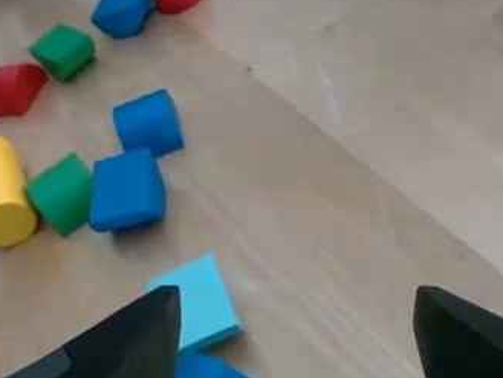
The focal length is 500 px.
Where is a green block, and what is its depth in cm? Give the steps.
Position in the image: (61, 49)
Opposite edges: (45, 68), (81, 33)
Apparent size = sqrt((81 - 45)^2 + (68 - 33)^2) = 50 px
Physical size: about 3.3 cm
Depth = focal length * physical size / apparent size = 500 * 3.3 / 50 = 33.0 cm
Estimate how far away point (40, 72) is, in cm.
33.4
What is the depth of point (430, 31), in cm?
26.6
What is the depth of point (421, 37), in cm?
26.4
